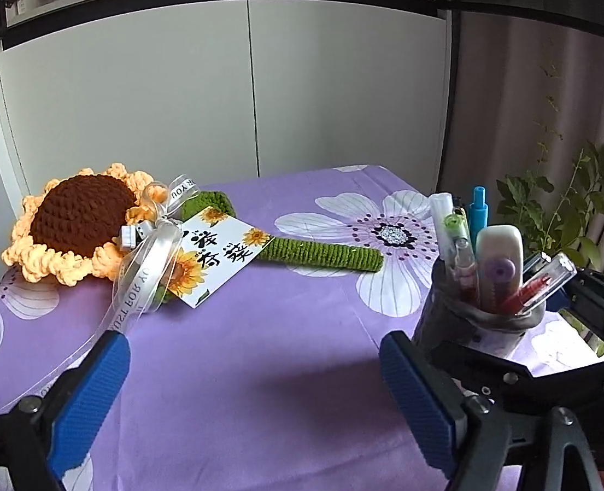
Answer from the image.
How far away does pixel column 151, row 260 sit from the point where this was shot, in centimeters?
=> about 25.4 cm
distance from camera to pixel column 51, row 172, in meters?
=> about 0.546 m
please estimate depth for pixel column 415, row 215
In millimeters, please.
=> about 427 mm
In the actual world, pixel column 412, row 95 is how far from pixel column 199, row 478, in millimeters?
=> about 873 mm
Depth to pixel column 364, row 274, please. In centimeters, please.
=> about 32.7 cm
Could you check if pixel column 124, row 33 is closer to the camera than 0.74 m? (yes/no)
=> yes
